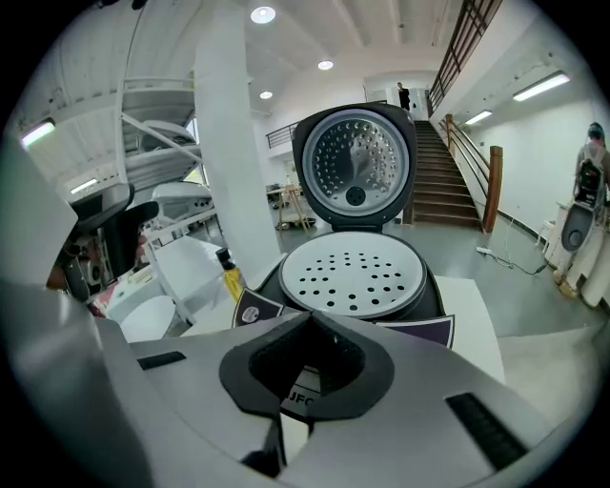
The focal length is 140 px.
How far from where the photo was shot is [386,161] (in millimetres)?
263

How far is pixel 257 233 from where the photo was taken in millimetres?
845

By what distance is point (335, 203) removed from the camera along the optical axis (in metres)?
0.35

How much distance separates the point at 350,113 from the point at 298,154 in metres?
0.14

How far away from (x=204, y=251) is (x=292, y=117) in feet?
23.78

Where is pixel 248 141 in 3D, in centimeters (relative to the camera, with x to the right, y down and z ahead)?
(-35.5, -56.0, 66.6)

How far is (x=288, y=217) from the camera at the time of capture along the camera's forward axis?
7.529 feet

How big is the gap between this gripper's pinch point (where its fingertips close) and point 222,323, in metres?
0.41

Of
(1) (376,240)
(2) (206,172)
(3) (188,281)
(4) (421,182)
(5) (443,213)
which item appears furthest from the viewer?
(4) (421,182)

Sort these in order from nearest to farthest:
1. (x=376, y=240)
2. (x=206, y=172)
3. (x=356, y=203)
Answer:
1. (x=376, y=240)
2. (x=356, y=203)
3. (x=206, y=172)

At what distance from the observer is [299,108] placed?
202.01 inches

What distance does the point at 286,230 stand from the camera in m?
2.56

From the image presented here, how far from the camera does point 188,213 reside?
0.69 metres

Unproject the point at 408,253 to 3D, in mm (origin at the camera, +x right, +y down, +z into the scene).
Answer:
(174, 20, 233)

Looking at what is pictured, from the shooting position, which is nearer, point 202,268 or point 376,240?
point 376,240

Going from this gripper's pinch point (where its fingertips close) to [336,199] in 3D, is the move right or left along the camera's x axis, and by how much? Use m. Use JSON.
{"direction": "right", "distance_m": 0.068}

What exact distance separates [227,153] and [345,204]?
67.3 centimetres

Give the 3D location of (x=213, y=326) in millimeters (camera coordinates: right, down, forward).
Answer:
(-294, 252, 346)

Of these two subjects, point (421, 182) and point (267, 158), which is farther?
point (267, 158)

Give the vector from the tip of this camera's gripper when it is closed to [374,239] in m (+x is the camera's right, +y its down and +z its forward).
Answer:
(0.131, -0.058, 0.170)

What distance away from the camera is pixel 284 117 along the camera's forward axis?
5587 millimetres

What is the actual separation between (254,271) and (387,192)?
2.824 feet

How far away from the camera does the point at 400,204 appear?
0.948 ft

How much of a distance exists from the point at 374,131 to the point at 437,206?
8.616 feet

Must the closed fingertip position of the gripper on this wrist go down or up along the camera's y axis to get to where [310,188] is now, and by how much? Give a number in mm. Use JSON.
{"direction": "up", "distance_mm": 187}

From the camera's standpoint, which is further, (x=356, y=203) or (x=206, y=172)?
(x=206, y=172)

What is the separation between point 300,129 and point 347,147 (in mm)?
109
